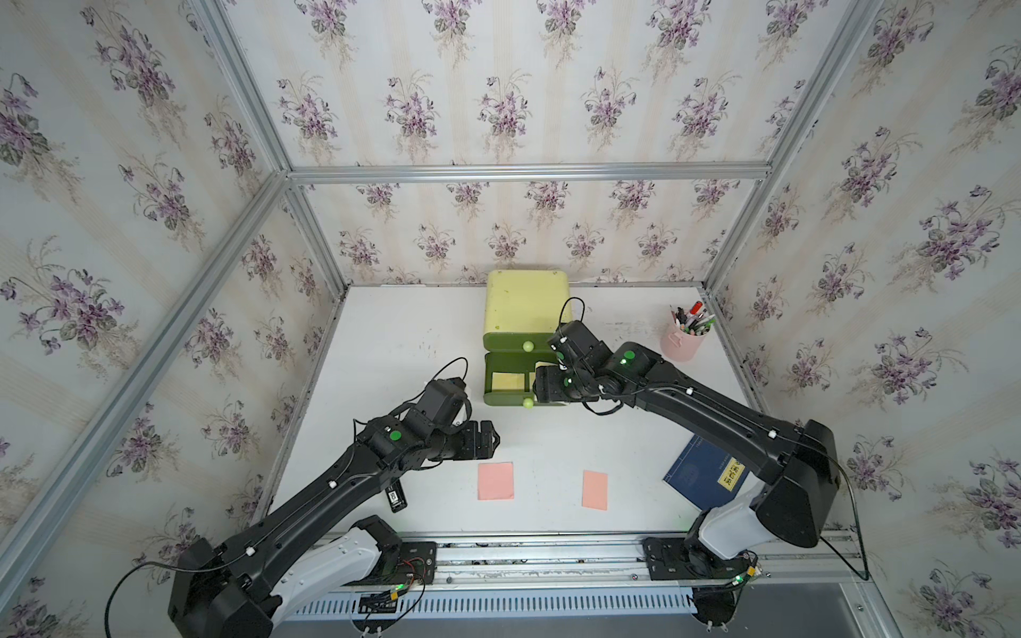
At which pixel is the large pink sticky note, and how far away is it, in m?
(495, 481), 0.847 m
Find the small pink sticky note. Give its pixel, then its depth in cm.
(594, 483), 85.4 cm
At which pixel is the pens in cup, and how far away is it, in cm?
(696, 320), 101.5 cm
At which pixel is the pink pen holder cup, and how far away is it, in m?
(676, 344), 0.998 m
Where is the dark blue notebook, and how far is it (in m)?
(695, 475), 0.847 m
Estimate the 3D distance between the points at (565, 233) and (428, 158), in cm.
42.8
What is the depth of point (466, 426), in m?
0.687
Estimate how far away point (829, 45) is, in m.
0.784
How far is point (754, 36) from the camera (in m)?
0.786
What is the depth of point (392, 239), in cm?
113.6
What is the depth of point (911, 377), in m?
0.687
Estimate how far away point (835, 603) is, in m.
0.725
